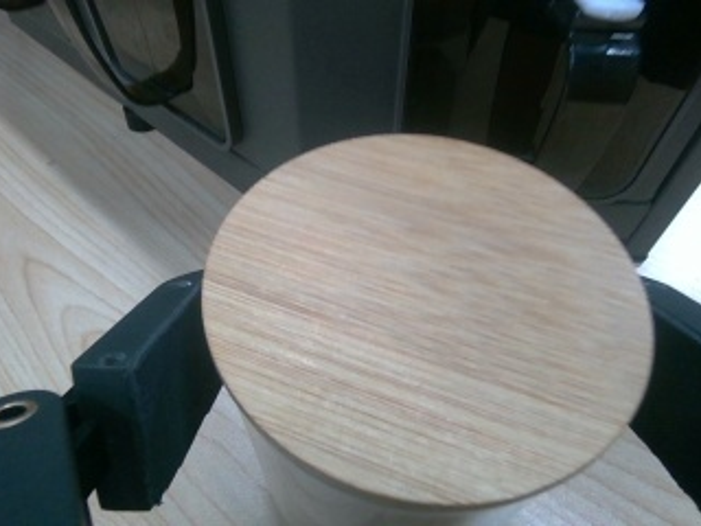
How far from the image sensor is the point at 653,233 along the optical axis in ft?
0.59

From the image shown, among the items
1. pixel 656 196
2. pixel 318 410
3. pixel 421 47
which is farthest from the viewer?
pixel 656 196

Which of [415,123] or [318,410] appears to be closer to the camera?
[318,410]

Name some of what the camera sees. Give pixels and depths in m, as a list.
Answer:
- round wooden lid [426, 318]: 0.061 m

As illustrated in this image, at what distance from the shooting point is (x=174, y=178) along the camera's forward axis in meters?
0.21

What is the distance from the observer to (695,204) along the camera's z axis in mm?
214

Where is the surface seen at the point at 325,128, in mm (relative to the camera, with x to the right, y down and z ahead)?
(-7, -40, 142)

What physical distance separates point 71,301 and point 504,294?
0.16 meters

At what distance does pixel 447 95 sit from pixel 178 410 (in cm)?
10.3

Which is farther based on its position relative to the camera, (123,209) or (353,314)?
(123,209)

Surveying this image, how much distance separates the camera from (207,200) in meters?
0.21

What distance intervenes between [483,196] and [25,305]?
167 mm

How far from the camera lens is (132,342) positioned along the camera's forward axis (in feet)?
0.22

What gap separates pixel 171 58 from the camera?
0.17 m

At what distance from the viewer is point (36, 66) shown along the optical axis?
272mm

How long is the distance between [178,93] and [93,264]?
72 mm

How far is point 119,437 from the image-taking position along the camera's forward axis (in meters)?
0.07

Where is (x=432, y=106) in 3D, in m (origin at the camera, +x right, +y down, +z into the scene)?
(0.023, -0.044, 0.132)
